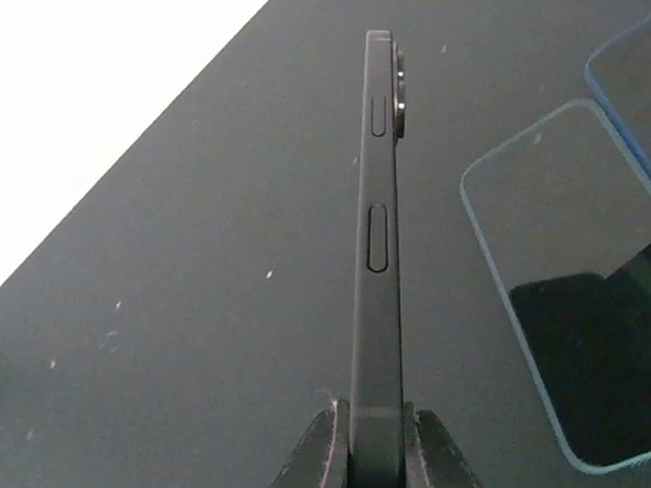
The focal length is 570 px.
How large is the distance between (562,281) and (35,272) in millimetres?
530

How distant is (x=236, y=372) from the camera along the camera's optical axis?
33.0 centimetres

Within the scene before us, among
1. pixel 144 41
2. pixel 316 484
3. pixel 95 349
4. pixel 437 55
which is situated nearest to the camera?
pixel 316 484

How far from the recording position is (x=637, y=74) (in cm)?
23.2

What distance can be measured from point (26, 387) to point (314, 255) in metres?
0.316

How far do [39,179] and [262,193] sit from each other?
0.948ft

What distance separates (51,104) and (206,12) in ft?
0.524

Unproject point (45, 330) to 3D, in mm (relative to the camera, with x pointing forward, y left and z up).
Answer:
(515, 245, -76)

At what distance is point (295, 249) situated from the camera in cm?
34.0

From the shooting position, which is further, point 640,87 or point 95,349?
point 95,349

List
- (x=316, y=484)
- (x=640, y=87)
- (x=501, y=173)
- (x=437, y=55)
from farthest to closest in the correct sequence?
1. (x=437, y=55)
2. (x=501, y=173)
3. (x=640, y=87)
4. (x=316, y=484)

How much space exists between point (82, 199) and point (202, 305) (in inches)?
10.92

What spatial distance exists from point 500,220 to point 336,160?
13.0cm

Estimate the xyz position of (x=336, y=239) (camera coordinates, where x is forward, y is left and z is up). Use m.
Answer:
(0.321, -0.007, 0.002)

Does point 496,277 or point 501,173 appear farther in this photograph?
point 501,173

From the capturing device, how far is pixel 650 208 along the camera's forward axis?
20.4 cm

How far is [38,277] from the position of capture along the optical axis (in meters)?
0.576

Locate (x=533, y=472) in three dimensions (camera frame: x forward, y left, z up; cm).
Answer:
(20.1, -7.6, -8.4)

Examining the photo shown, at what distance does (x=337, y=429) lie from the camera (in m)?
0.083

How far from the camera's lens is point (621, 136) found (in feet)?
0.739

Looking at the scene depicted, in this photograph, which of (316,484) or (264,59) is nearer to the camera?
(316,484)

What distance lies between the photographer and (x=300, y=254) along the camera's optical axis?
1.102 feet

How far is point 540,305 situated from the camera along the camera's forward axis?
219mm
